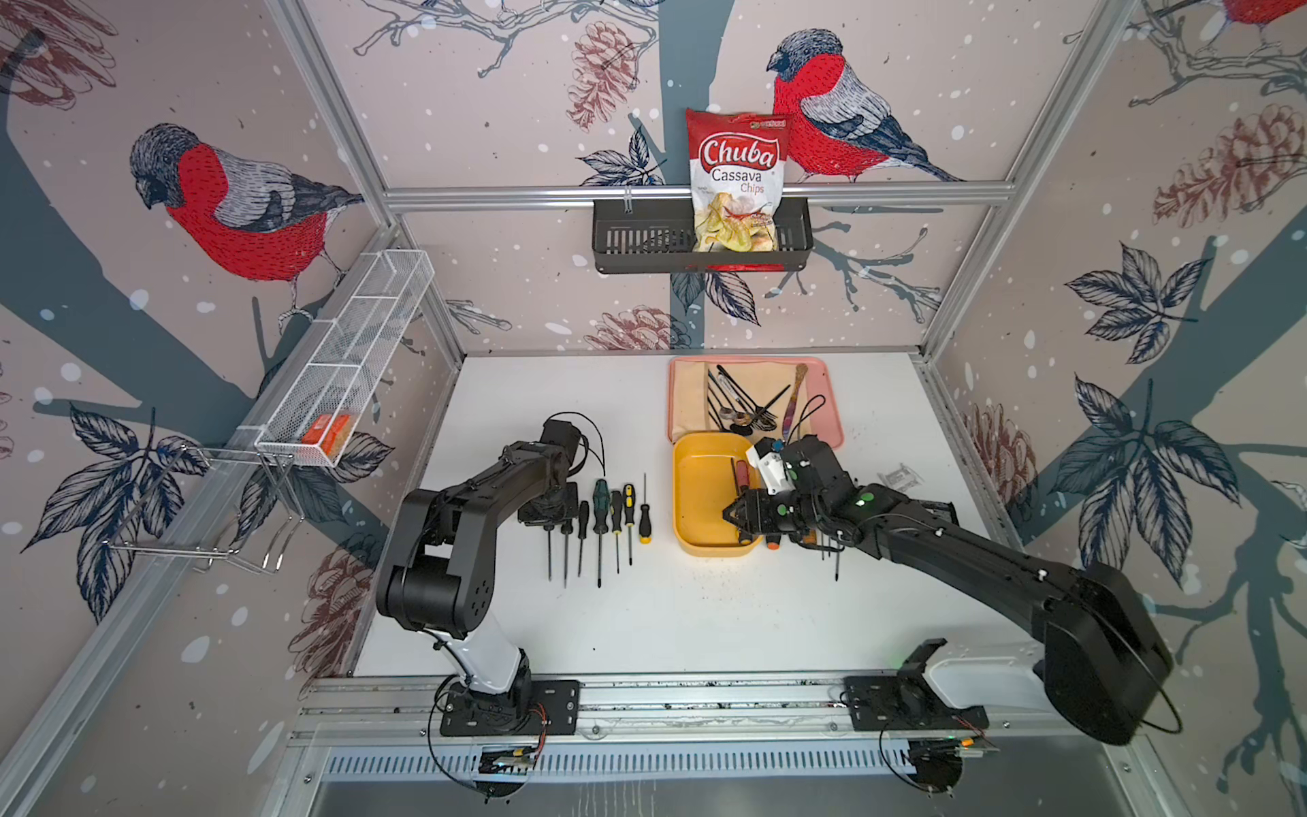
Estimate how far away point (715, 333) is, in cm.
125.1
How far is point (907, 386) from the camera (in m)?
1.17
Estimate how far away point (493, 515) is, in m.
0.50
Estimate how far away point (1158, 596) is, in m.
0.71
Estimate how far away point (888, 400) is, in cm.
113.9
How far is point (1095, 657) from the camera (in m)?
0.41
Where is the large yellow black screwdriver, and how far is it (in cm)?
(630, 517), 94.3 cm
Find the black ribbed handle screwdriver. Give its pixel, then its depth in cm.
(582, 534), 92.4 cm
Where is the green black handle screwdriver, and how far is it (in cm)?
(600, 529), 91.8 cm
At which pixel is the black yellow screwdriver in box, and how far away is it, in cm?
(617, 526), 92.9 cm
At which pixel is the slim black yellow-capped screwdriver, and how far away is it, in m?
(646, 538), 0.906 m
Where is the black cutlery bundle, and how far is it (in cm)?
(735, 413), 109.8 cm
